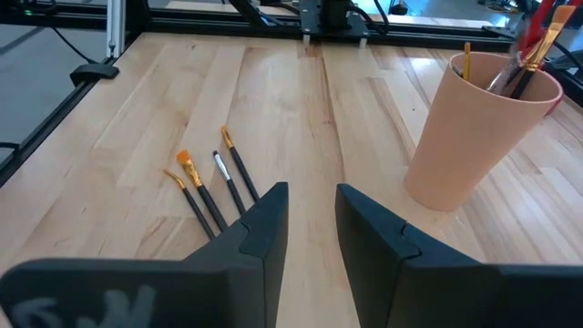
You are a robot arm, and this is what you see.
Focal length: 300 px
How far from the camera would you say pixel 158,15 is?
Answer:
Approx. 56.5 centimetres.
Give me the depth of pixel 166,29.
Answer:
Approx. 54.8 centimetres.
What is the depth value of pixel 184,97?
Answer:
Approx. 40.1 centimetres.
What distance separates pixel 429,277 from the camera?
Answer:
Approx. 5.0 centimetres.
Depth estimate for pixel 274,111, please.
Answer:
Approx. 39.0 centimetres.
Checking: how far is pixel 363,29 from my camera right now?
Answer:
Approx. 55.1 centimetres.
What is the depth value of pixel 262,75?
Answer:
Approx. 45.8 centimetres.
